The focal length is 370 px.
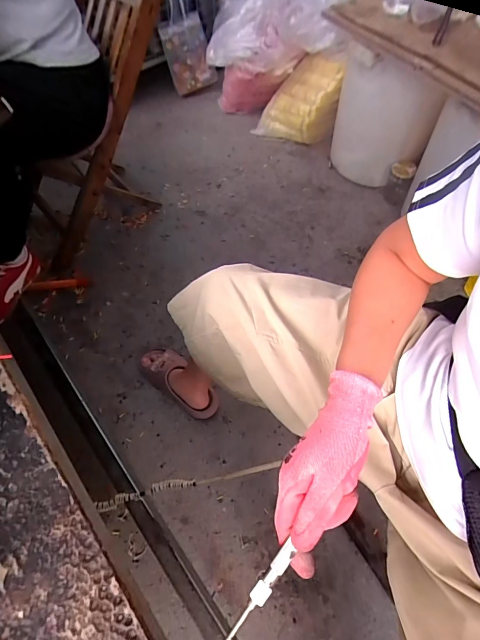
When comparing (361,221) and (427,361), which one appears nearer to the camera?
(427,361)

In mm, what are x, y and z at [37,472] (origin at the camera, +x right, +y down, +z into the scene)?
(-197, 149, 356)

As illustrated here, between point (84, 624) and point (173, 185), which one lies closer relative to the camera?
point (84, 624)

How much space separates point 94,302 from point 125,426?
39.6 centimetres

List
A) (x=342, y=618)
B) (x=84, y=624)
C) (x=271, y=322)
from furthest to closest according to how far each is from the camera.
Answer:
(x=342, y=618) → (x=271, y=322) → (x=84, y=624)

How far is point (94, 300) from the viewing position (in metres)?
1.098

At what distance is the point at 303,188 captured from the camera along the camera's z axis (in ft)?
4.314

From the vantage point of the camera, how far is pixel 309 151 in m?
1.390

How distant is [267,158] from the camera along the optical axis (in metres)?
1.340

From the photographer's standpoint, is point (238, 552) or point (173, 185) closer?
point (238, 552)

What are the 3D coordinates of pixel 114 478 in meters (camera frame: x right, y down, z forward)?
(-0.246, 0.312, 0.715)

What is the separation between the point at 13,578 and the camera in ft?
1.025

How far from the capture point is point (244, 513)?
0.817 m

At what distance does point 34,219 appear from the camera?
3.915 ft

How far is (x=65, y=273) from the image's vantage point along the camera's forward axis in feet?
3.736

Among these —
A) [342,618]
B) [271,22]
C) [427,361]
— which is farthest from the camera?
[271,22]

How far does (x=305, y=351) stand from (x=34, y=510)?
35.9cm

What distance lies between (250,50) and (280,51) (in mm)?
95

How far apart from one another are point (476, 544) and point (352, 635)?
0.568 m

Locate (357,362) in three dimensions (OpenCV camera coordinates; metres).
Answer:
(0.107, 0.039, 0.330)

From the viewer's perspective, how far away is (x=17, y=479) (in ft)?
1.160

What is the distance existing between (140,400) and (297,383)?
22.32 inches

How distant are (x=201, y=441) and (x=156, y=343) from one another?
0.293m
